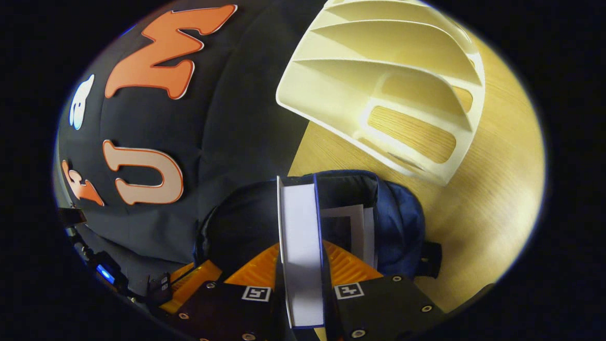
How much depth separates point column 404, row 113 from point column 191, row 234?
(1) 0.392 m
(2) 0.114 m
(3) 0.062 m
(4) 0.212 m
(4)
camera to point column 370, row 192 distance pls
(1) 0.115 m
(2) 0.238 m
(2)
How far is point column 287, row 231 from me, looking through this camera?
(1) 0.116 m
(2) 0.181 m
(1)
